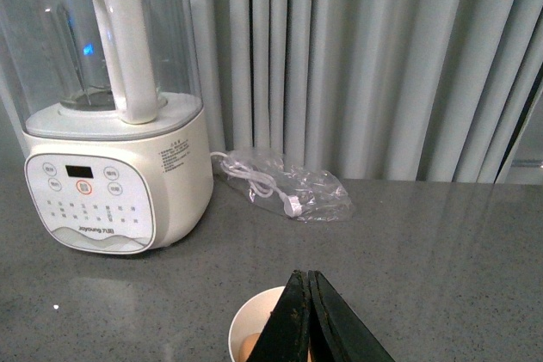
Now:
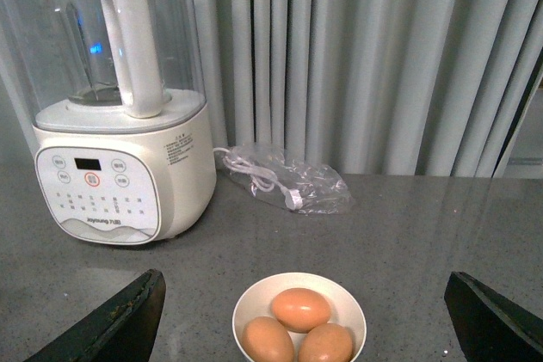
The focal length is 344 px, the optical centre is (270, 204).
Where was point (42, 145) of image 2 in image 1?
[32, 152]
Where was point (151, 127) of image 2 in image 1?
[145, 134]
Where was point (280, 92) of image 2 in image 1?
[279, 95]
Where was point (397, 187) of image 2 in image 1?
[398, 192]
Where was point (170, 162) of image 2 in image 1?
[165, 170]
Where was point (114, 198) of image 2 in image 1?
[107, 206]
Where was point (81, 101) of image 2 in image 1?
[73, 105]
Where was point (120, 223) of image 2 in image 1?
[113, 232]
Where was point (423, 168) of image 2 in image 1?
[425, 174]
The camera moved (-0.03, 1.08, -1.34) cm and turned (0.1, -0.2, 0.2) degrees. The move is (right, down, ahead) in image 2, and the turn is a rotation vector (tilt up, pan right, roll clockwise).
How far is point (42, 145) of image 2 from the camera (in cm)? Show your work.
Match in image 1: (32, 152)
Lens distortion: small
Without the rotation = (32, 152) rotated by (-0.1, 0.2, -0.2) degrees = (34, 154)
Parallax in y = 154 - 145 = 9 px, too small to triangulate
Estimated depth ≈ 38.6 cm
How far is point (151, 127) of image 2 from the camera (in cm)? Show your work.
Match in image 1: (145, 134)
Lens distortion: small
Without the rotation = (145, 134) rotated by (-0.1, 0.2, -0.2) degrees = (146, 135)
Parallax in y = 135 - 127 = 8 px, too small to triangulate
Estimated depth ≈ 37.8 cm
